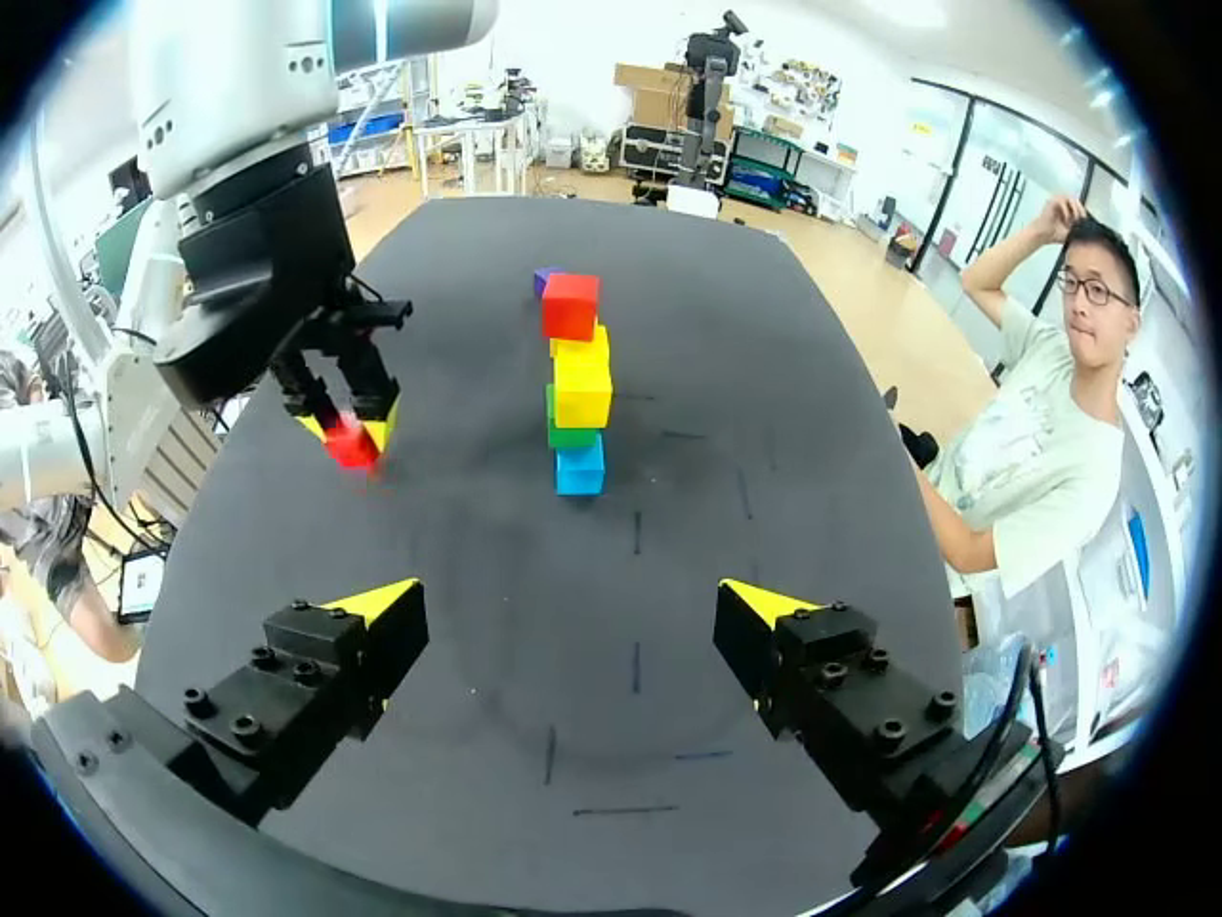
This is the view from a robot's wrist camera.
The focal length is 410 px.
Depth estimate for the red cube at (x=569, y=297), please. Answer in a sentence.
It's 0.215 meters away.

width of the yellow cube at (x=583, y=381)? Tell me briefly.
About 0.030 meters, judging by the image.

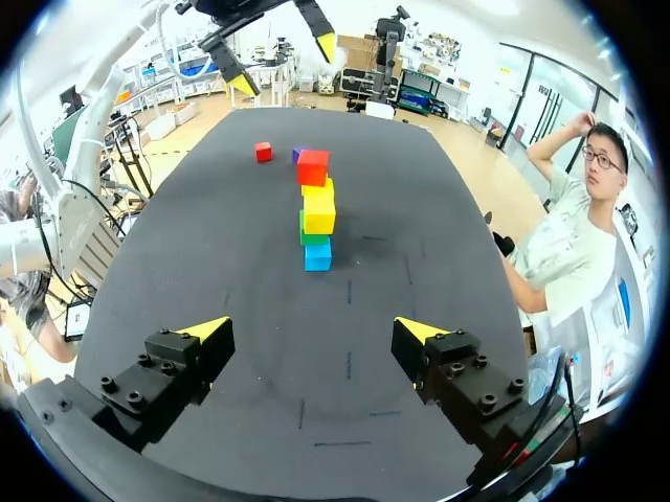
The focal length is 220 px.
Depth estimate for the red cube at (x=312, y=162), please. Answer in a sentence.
It's 0.216 meters away.

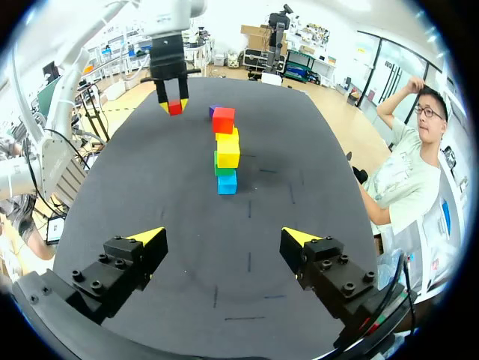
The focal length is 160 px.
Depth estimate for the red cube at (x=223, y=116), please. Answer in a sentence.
It's 0.216 meters away.

